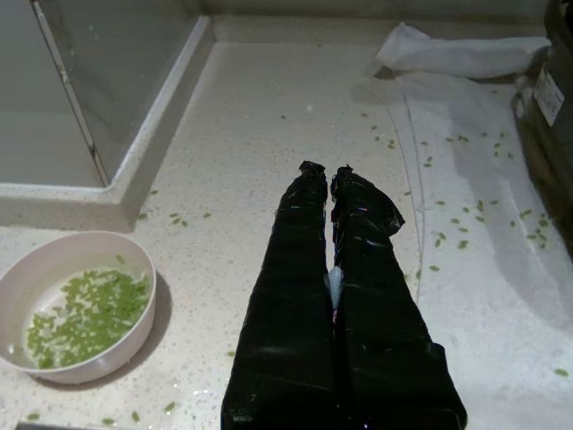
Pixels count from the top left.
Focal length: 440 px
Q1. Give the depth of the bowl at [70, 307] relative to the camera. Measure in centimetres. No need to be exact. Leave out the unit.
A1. 34

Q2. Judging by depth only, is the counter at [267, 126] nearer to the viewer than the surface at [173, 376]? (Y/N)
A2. N.

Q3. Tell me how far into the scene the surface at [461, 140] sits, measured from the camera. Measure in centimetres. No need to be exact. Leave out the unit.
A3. 51

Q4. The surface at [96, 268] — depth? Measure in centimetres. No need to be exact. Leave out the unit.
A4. 37

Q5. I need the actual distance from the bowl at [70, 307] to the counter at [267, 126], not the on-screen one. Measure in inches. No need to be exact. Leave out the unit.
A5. 12

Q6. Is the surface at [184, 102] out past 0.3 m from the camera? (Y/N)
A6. Y.

